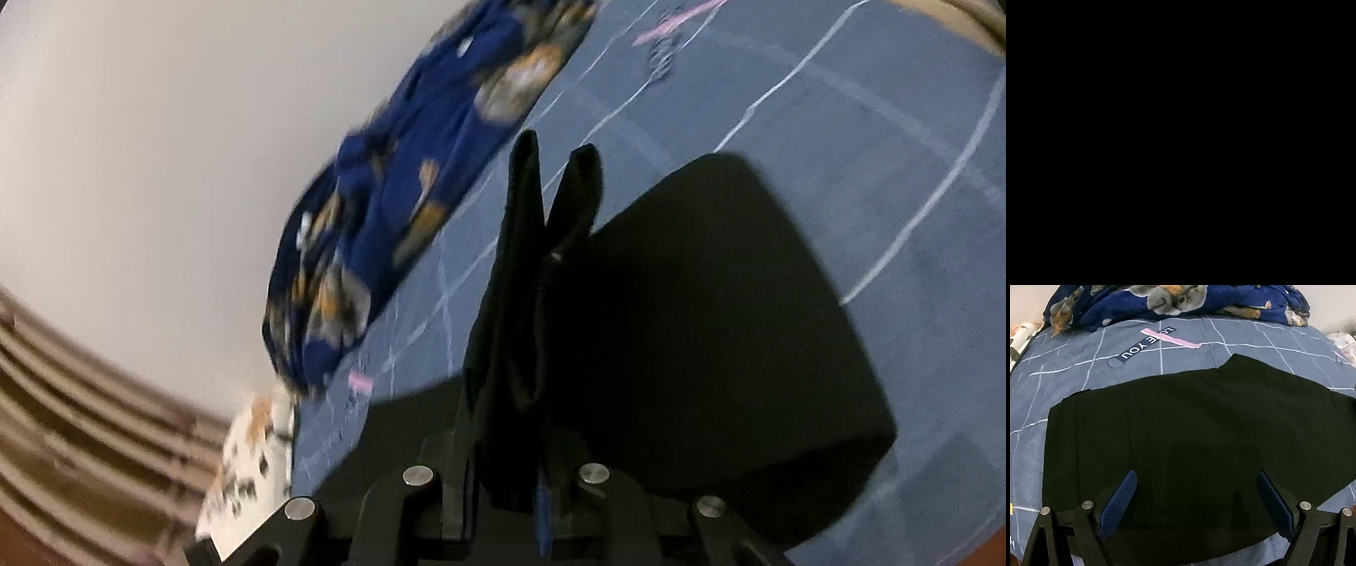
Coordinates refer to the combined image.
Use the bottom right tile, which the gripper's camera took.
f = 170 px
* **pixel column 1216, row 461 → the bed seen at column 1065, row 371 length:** 29.3 centimeters.
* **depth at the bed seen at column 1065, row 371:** 23.7 centimeters.
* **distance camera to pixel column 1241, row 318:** 35.9 centimeters.
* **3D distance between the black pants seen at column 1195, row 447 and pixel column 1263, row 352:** 25.7 centimeters.
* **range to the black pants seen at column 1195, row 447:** 15.5 centimeters.
